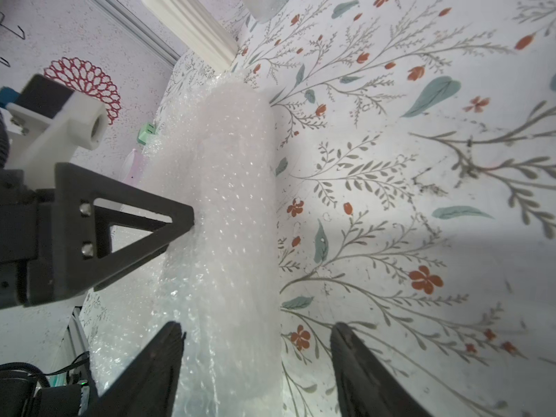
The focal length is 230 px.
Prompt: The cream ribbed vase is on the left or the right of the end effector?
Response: left

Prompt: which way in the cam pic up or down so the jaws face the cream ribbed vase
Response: up

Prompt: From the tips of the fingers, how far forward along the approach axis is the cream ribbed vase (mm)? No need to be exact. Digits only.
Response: 370

